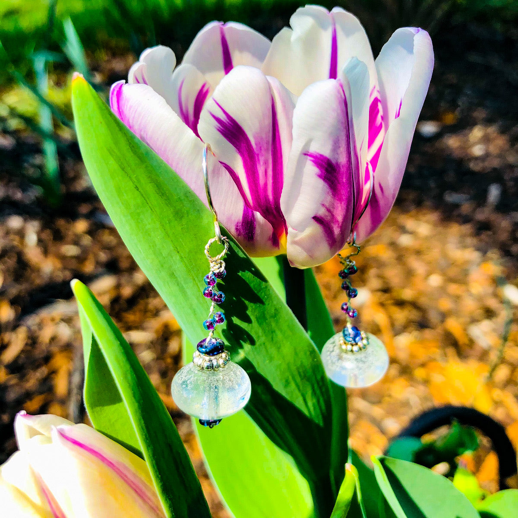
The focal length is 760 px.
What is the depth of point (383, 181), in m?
0.146
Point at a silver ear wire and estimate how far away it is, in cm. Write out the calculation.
Position in the image: (207, 192)
Endpoints: (205, 144), (218, 242)
Size in pixels = √((218 - 205)² + (242 - 144)²) = 99 px
Actual size ≈ 1.9 cm
Depth = focal length · actual size / size in pixels = 760 · 1.9 / 99 = 14.6 cm
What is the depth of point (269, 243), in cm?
15.3
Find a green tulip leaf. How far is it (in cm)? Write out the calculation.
Position in the image: (181, 273)
Endpoints: (75, 80), (330, 503)
Size in pixels = √((330 - 75)² + (503 - 80)²) = 494 px
Actual size ≈ 10.0 cm
Depth = focal length · actual size / size in pixels = 760 · 10.0 / 494 = 15.4 cm
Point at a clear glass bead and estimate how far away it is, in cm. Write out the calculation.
Position in the image: (211, 390)
Endpoints: (171, 391), (251, 389)
Size in pixels = √((251 - 171)² + (391 - 389)²) = 80 px
Actual size ≈ 1.6 cm
Depth = focal length · actual size / size in pixels = 760 · 1.6 / 80 = 15.2 cm
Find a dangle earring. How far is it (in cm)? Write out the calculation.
Position in the image: (210, 357)
Endpoints: (206, 146), (210, 425)
Size in pixels = √((210 - 206)² + (425 - 146)²) = 279 px
Actual size ≈ 5.6 cm
Depth = focal length · actual size / size in pixels = 760 · 5.6 / 279 = 15.3 cm
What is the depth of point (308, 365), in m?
0.167
